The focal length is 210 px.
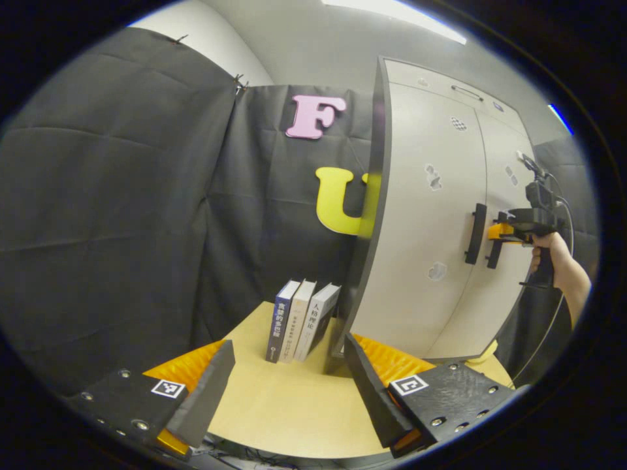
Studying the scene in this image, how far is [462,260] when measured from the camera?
41.1cm

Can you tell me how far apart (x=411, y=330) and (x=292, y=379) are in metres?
0.379

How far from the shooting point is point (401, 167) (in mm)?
416

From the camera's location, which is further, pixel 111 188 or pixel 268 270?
pixel 268 270

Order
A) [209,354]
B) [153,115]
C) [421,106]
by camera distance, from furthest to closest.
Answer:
[153,115] → [421,106] → [209,354]

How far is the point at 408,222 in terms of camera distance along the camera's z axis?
427 millimetres

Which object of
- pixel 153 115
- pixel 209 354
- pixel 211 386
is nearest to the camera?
pixel 211 386

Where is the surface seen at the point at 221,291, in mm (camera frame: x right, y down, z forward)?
(-471, 338, 972)

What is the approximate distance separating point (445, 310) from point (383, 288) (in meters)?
0.204

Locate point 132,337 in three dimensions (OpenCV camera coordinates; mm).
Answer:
(-705, 475, 493)

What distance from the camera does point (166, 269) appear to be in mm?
689

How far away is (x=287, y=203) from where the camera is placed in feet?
3.135

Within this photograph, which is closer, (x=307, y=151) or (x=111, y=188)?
(x=111, y=188)

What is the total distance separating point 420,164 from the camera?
0.407 metres

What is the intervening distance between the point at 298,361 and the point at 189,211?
806mm

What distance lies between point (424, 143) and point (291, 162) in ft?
2.230

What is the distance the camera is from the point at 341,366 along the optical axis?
575 millimetres

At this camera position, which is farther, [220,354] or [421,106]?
[421,106]

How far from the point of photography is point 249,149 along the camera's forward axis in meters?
0.937

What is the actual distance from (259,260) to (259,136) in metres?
0.733

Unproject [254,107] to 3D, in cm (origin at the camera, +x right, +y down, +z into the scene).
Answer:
(-30.7, -83.5, 94.8)

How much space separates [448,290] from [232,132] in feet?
3.908

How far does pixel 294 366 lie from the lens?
0.547m
